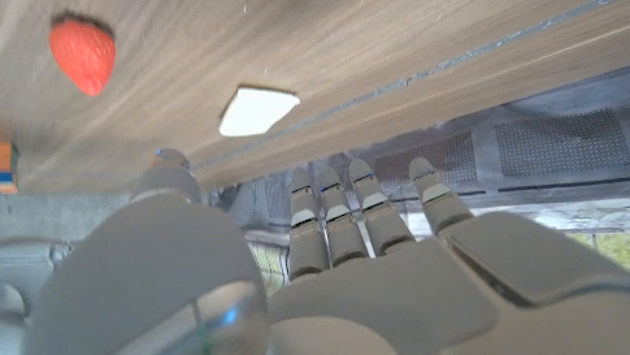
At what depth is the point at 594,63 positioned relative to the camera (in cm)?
44.5

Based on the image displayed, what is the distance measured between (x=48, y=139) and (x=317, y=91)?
38.9 cm

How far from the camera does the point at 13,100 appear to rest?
304 mm

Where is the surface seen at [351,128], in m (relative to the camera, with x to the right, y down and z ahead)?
(0.071, -0.088, 0.576)

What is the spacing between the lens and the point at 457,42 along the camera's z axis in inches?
13.05

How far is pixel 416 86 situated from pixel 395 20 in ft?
0.56

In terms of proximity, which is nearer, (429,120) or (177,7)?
(177,7)

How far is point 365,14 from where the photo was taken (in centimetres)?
26.2

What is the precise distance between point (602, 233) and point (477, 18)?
38.7cm

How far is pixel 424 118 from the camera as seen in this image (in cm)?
58.6

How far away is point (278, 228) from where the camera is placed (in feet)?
2.85

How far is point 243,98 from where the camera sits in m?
0.36

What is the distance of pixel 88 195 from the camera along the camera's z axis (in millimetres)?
813

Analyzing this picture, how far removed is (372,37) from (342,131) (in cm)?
29.9

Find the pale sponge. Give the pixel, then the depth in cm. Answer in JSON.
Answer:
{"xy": [259, 109], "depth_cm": 39.0}

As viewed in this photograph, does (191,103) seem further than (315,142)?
No

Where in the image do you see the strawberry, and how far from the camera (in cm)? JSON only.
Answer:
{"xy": [83, 53], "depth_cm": 21.0}

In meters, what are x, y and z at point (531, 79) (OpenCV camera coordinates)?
(0.344, -0.141, 0.474)

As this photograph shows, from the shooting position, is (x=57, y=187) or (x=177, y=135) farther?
(x=57, y=187)
